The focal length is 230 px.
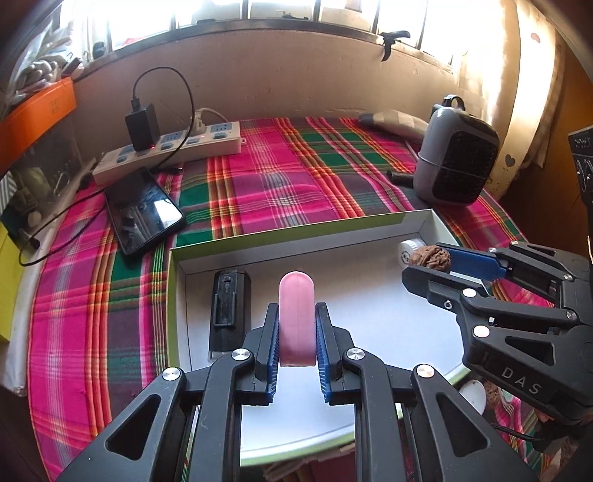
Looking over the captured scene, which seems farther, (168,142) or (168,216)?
(168,142)

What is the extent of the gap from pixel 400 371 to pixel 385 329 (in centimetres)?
9.5

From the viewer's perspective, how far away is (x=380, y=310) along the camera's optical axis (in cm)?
16.9

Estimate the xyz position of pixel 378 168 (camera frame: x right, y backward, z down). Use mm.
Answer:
(122, -307, -124)

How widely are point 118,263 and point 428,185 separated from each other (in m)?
0.355

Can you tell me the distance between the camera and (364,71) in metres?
0.371

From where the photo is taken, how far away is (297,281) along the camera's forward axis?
11.3 cm

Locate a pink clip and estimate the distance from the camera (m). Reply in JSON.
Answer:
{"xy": [297, 319], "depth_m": 0.103}

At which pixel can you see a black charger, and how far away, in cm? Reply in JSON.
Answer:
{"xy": [143, 126], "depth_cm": 23.6}

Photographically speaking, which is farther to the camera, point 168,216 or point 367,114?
point 367,114

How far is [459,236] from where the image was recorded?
231 millimetres

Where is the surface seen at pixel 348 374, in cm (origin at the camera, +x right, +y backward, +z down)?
(1.9, -7.2, 4.4)

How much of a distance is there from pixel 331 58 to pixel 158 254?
0.475 m

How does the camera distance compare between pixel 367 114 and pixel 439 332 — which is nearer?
pixel 439 332

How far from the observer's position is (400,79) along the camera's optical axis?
0.392 meters

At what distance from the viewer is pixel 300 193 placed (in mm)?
247

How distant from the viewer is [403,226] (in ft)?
0.677

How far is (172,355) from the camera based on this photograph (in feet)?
0.356

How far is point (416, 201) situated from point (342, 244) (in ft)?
0.470
